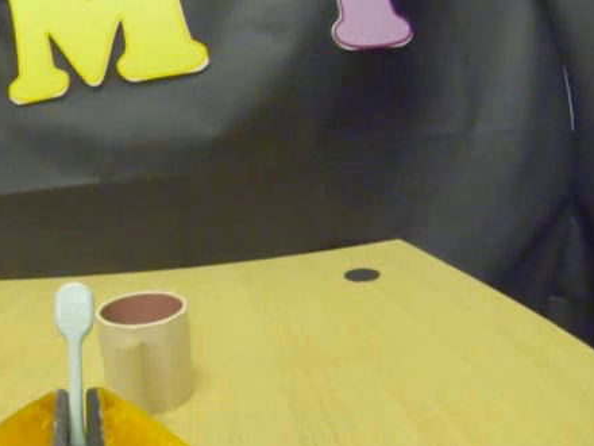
Checking point (201, 410) against point (438, 195), the farther from the camera turns out to be point (438, 195).
From the camera's viewpoint, the closer of point (284, 20) and point (394, 248) is point (284, 20).
The camera sees point (231, 281) at a depth of 66 centimetres.
Looking through the camera, point (57, 23) is about 59 centimetres away.
The distance of point (284, 20) from point (57, 23) is about 39 centimetres.
The distance between the lens and point (89, 50) is 61 centimetres.
